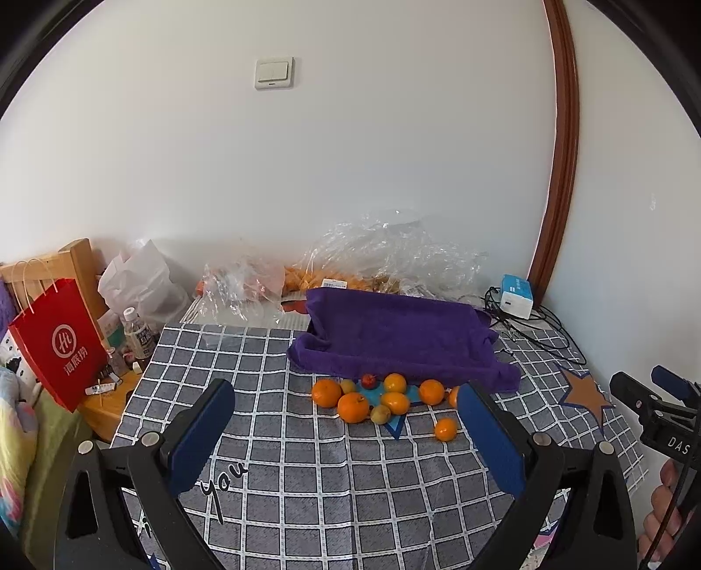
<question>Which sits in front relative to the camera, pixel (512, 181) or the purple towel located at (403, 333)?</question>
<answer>the purple towel located at (403, 333)</answer>
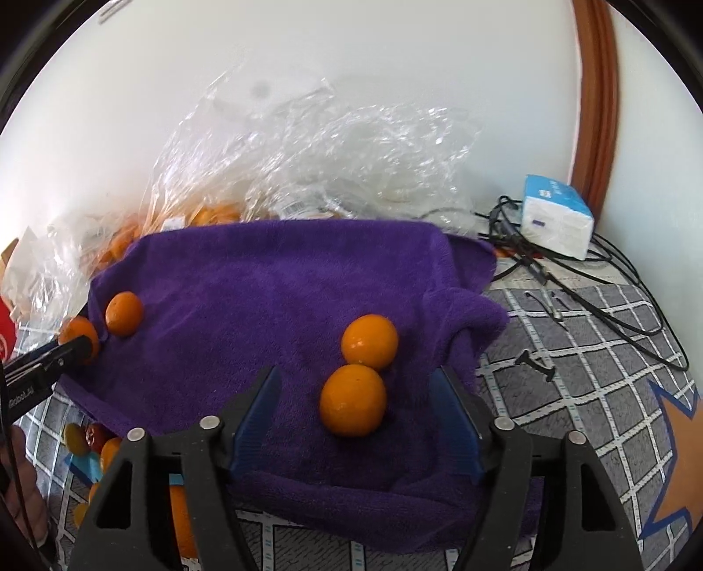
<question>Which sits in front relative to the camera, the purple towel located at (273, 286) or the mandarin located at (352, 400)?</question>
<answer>the mandarin</answer>
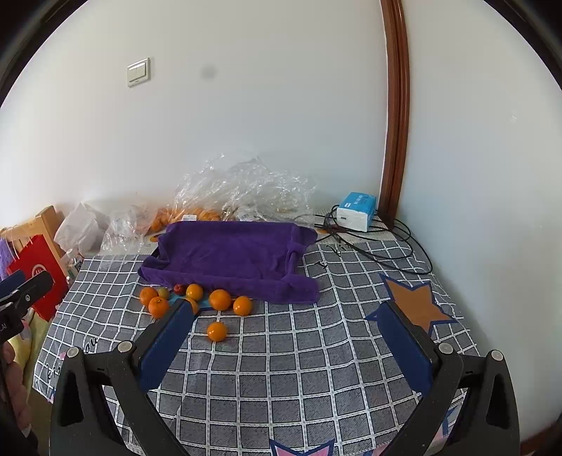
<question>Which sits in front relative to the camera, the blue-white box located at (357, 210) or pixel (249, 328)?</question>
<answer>pixel (249, 328)</answer>
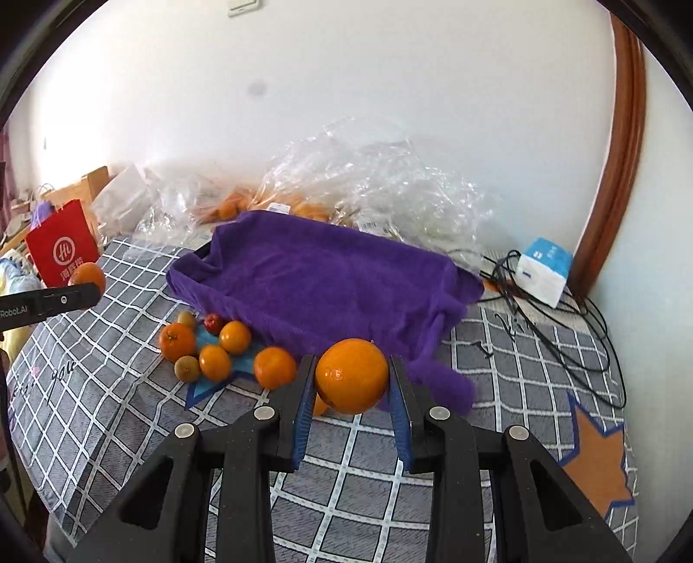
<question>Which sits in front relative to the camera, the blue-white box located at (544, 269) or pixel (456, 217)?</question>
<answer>the blue-white box located at (544, 269)</answer>
